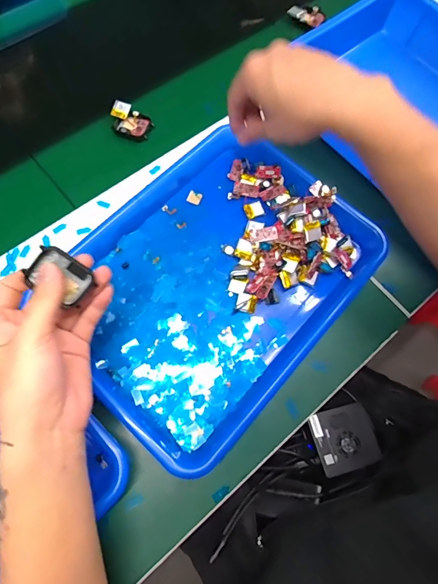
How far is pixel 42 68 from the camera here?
0.838 meters

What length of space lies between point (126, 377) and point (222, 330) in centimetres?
10.6

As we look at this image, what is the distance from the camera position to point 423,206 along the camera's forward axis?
0.976ft

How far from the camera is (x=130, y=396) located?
0.342 metres

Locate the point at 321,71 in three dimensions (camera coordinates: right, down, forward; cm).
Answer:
(8.1, -17.4, 28.0)

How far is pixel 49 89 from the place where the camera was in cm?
87.4

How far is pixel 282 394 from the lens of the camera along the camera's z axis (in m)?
0.364

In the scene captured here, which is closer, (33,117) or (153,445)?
(153,445)

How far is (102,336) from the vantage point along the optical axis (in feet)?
1.183

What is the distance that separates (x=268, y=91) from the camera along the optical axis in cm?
28.9

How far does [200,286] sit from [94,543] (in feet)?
0.791

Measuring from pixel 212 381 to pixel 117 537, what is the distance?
0.513 ft

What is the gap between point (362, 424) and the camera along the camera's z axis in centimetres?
43.5

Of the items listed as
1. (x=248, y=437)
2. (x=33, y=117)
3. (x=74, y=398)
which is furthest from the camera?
(x=33, y=117)

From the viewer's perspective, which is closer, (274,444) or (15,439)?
(15,439)

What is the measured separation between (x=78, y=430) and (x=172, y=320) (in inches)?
5.75

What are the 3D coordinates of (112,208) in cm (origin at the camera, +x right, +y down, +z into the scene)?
(-12.5, -9.8, 41.7)

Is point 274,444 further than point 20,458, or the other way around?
point 274,444

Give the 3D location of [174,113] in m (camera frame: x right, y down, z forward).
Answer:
(-0.079, -0.317, 0.629)

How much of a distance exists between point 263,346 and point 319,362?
0.207 feet

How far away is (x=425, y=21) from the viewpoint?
1.551 ft

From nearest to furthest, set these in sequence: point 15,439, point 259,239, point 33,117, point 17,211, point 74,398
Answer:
point 15,439 → point 74,398 → point 259,239 → point 17,211 → point 33,117

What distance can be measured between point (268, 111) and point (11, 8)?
527 mm
